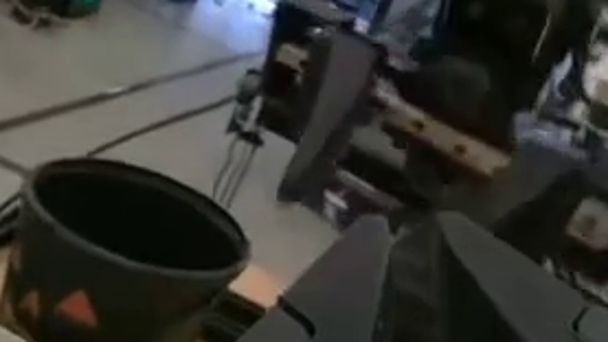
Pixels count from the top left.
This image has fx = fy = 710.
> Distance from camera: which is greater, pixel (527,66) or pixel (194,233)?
pixel (194,233)
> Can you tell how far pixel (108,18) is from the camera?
5.08 meters
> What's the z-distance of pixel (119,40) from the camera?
4.78 meters
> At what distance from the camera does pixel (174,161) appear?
3.35 meters
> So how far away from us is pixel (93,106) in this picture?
3.57 meters
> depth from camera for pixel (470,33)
0.29 meters
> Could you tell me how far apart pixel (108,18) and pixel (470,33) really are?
5.11 meters
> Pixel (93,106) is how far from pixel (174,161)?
0.56 meters
